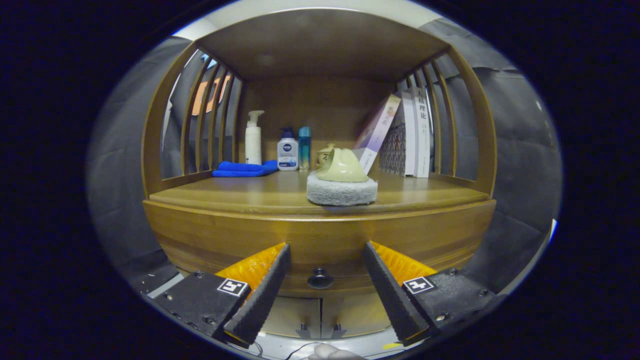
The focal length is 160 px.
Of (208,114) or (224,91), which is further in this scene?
(224,91)

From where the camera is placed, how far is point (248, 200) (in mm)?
164

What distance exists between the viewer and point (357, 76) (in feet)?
1.392

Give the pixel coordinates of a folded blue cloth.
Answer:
(245, 169)

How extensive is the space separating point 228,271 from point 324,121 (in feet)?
1.629

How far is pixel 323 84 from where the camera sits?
1.445 ft

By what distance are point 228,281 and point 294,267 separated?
0.295ft

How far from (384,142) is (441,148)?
19.2 centimetres

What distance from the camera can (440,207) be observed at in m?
0.152

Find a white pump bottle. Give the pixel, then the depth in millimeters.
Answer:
[253,137], 394 millimeters

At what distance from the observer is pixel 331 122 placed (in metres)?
0.475

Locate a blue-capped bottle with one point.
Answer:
(287, 149)

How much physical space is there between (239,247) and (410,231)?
0.175m

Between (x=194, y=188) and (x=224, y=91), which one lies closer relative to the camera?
(x=194, y=188)

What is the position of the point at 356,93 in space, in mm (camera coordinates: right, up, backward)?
(106, 354, -454)

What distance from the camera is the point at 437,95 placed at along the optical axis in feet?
0.869

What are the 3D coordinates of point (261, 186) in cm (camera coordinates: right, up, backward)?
(-9.8, 0.0, -24.1)

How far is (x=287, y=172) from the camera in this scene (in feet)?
1.428

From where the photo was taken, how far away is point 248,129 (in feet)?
1.266

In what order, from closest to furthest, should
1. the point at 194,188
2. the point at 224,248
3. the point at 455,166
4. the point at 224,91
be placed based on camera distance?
the point at 224,248 → the point at 194,188 → the point at 455,166 → the point at 224,91
